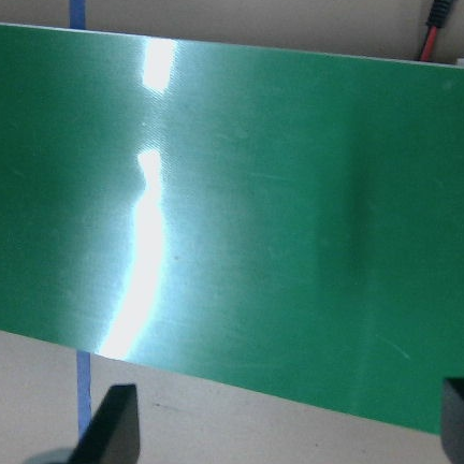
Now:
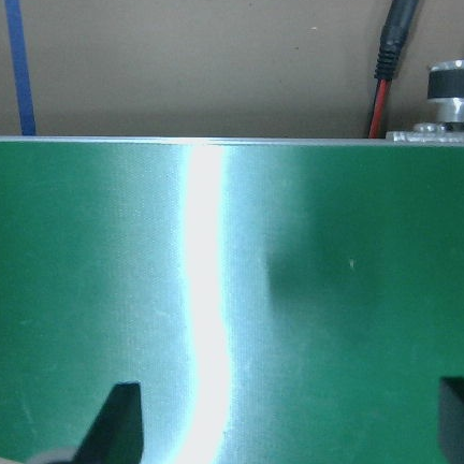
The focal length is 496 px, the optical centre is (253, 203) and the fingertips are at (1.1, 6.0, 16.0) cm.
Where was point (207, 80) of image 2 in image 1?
[269, 8]
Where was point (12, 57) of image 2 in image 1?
out of view
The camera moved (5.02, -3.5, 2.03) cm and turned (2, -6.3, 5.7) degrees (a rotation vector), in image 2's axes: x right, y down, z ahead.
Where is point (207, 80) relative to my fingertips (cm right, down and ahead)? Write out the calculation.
Match in image 1: (269, 8)
Lens distortion: small
With the camera's turn undone = (269, 8) rotated by (-2, 6.3, -5.7) degrees = (305, 23)
Shift in x = 305 - 207 = 98 px
Pixels from centre = 305 - 253 = 52 px
Depth = (focal length * move right - pixels from centre * move ahead) / shift = (496 * 5.02 - 52 * 2.03) / 98 = (2489.92 - 105.56) / 98 = 2384.36 / 98 = 24.3 cm
Right of the camera = (x - centre x) * depth / focal length = (207 - 253) * 24.3 / 496 = -2.3 cm
Down from the camera = (y - centre y) * depth / focal length = (80 - 203) * 24.3 / 496 = -6.0 cm
From the fingertips = (right, down, depth) - fingertips = (-2.3, -6.0, 24.3) - (1.1, 6.0, 16.0) = (-3.4, -12.0, 8.3) cm
Between the fingers? no
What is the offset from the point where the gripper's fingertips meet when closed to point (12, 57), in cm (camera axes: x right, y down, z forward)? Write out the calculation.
Match in image 1: out of view, so can't triangulate
Estimated depth ~ 28.3 cm
Right of the camera = (x - centre x) * depth / focal length = (12 - 253) * 28.3 / 496 = -13.8 cm
Down from the camera = (y - centre y) * depth / focal length = (57 - 203) * 28.3 / 496 = -8.3 cm
From the fingertips = (right, down, depth) - fingertips = (-13.8, -8.3, 28.3) - (1.1, 6.0, 16.0) = (-14.9, -14.3, 12.3) cm
Between the fingers? no
